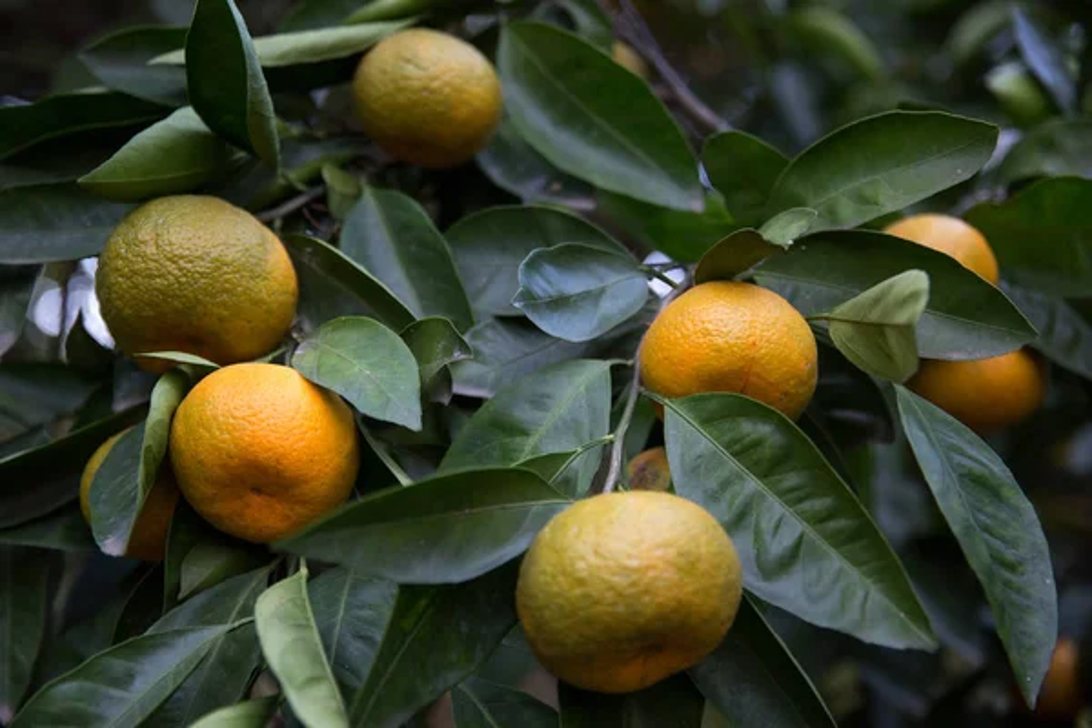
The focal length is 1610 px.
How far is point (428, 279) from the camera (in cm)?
59.0
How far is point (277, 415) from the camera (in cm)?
50.1
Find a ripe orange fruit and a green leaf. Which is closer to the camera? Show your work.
Ripe orange fruit: pixel (626, 590), depth ≈ 43.9 cm
Green leaf: pixel (990, 534), depth ≈ 50.5 cm
Depths: 43.9 < 50.5
Closer: ripe orange fruit
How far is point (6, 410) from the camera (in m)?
0.609
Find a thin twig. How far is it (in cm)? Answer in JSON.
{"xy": [292, 204], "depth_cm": 61.5}
